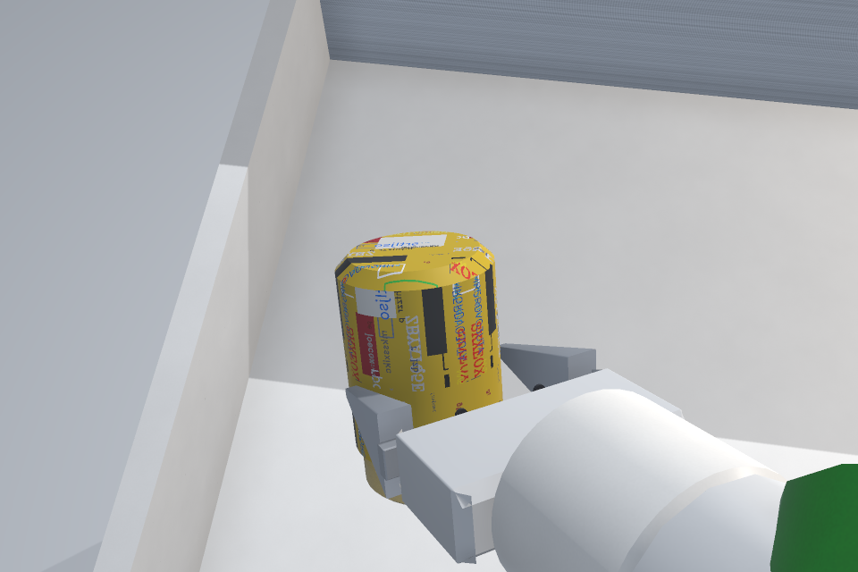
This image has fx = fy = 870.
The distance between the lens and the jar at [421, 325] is 35 centimeters.
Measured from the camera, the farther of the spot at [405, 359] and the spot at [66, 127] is the spot at [66, 127].
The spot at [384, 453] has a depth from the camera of 31 centimeters.
